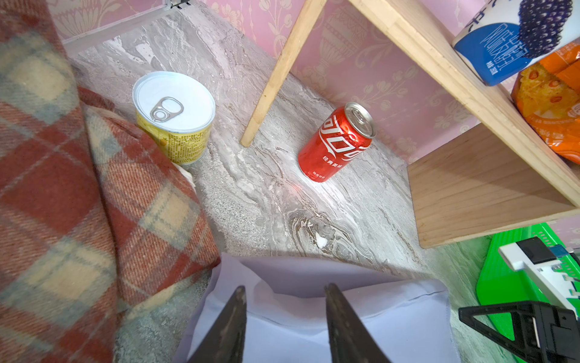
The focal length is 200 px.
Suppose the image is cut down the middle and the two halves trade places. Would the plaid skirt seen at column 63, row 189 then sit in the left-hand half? No
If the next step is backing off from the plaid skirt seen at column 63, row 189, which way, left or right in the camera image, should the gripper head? Right
